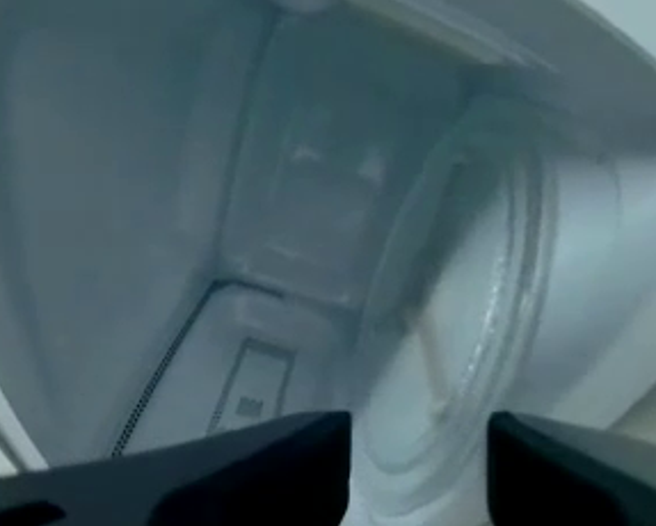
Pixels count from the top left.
Range to pixel x=300, y=170, in centimetres? Return JSON.
=> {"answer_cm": 33}
Which is nearer in depth, pixel x=618, y=296 or pixel x=136, y=277? Return JSON.
=> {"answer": "pixel x=618, y=296"}
I'd like the distance from the camera to pixel x=636, y=206. In centimetres, please. Return JSON.
=> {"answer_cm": 6}
